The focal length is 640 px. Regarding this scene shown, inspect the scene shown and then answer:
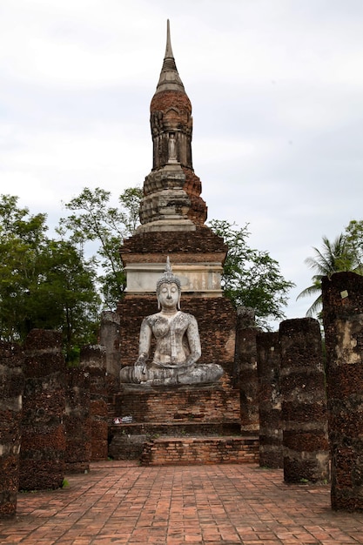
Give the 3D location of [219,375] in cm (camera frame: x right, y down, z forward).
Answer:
(94, 254, 1586)

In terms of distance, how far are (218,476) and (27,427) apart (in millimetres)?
2979

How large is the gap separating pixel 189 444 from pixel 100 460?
219 cm

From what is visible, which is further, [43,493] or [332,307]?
[43,493]

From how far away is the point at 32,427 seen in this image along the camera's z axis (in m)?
8.52

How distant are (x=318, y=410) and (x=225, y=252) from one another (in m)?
11.6

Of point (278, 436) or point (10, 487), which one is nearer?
point (10, 487)

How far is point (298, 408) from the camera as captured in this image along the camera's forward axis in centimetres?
877

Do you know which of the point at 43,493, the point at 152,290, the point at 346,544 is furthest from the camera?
the point at 152,290

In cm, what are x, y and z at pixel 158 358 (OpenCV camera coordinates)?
(-59, 222, 1669)

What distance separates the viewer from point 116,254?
2817cm

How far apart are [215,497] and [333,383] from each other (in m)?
2.09

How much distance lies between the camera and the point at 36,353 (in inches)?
344

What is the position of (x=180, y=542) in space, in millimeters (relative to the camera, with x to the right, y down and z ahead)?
(-7, 2114, 5039)

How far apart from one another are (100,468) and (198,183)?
505 inches

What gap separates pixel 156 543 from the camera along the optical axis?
504 cm

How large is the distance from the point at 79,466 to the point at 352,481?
5503mm

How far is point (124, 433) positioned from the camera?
13.6m

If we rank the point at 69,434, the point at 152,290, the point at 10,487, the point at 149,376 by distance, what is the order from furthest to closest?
the point at 152,290, the point at 149,376, the point at 69,434, the point at 10,487

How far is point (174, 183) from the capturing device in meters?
21.6

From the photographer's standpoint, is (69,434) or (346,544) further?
(69,434)

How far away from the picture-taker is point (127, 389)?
632 inches

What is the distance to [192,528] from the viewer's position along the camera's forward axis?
222 inches
